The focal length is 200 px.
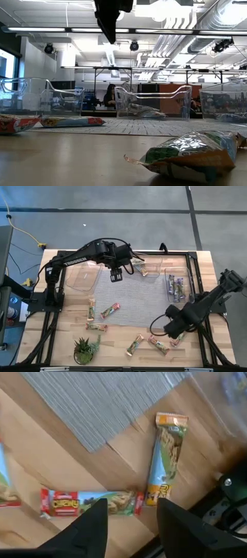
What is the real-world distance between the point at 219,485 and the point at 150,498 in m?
0.10

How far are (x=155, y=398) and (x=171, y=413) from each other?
2.8 centimetres

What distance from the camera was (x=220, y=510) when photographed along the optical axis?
0.957ft

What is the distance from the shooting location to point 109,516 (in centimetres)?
28.8

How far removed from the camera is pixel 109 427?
249 millimetres

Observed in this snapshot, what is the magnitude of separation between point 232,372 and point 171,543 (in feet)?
0.82

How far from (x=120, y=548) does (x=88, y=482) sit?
126 millimetres

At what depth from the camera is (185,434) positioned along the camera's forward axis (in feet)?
0.88

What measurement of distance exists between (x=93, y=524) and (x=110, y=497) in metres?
0.20

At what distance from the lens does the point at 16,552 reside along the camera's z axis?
3.4 cm

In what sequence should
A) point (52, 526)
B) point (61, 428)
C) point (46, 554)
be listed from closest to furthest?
1. point (46, 554)
2. point (61, 428)
3. point (52, 526)

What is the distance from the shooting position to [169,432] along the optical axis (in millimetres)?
261

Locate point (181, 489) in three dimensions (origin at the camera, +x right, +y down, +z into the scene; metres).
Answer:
(0.086, 0.036, 0.298)

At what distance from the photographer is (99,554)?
0.08 m

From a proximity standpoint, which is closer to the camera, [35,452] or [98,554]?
[98,554]

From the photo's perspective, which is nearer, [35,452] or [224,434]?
[35,452]

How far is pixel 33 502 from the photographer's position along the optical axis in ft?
0.85

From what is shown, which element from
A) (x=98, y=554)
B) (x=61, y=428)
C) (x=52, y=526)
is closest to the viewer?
(x=98, y=554)

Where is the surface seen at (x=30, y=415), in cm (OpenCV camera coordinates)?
(-10.9, -5.7, 22.6)

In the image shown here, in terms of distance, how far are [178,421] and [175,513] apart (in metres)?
0.20

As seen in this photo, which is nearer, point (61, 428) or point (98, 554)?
point (98, 554)

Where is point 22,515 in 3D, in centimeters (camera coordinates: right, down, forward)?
(-14.0, 7.0, 26.3)

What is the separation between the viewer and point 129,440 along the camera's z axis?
0.26m
